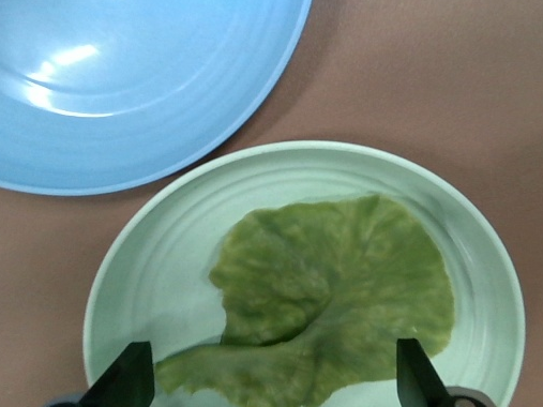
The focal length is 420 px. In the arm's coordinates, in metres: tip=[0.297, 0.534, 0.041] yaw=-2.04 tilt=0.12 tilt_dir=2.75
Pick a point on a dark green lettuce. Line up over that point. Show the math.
Dark green lettuce: at (333, 288)
Going straight down, the gripper lands at: (279, 306)
Offset right in the image ~ 0.025 m
Offset up in the image ~ 0.010 m
Image right, in the arm's axes = (cos(yaw), sin(yaw)) = (cos(-2.04), sin(-2.04)) = (-0.452, -0.892)
Image up, in the arm's axes = (-sin(yaw), cos(yaw)) = (0.892, -0.452)
Move = offset right * image right + offset up * image up = 0.025 * (-0.452, -0.892) + 0.010 * (0.892, -0.452) = (-0.002, -0.027) m
Target = tip + move = (0.297, 0.534) + (-0.002, -0.027) = (0.295, 0.507) m
Distance to move = sqrt((-0.002)**2 + (-0.027)**2) = 0.027 m
Lined up to begin with (within 0.02 m)? 0.027 >= 0.02, so no
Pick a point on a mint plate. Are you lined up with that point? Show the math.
Mint plate: at (163, 258)
Going straight down, the gripper lands at: (279, 306)
Offset right in the image ~ -0.053 m
Offset up in the image ~ 0.025 m
Image right, in the arm's axes = (cos(yaw), sin(yaw)) = (cos(-2.04), sin(-2.04)) = (-0.452, -0.892)
Image up, in the arm's axes = (-sin(yaw), cos(yaw)) = (0.892, -0.452)
Move = offset right * image right + offset up * image up = -0.053 * (-0.452, -0.892) + 0.025 * (0.892, -0.452) = (0.046, 0.036) m
Target = tip + move = (0.297, 0.534) + (0.046, 0.036) = (0.343, 0.570) m
Distance to move = sqrt(0.046**2 + 0.036**2) = 0.058 m
Lined up (within 0.02 m)? 0.058 >= 0.02, so no
